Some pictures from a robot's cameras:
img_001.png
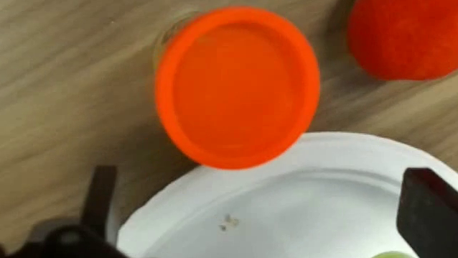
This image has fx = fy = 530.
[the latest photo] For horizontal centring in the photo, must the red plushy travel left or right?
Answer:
Left.
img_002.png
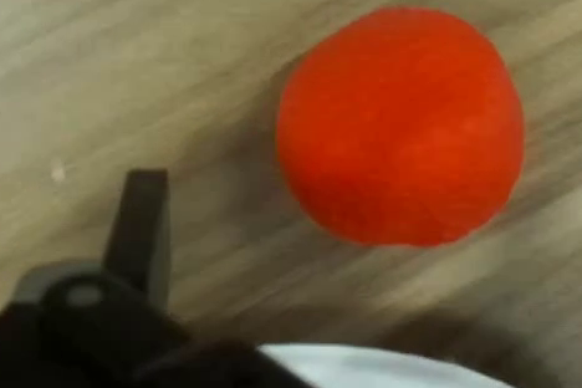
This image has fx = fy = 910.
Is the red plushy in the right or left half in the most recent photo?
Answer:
Right.
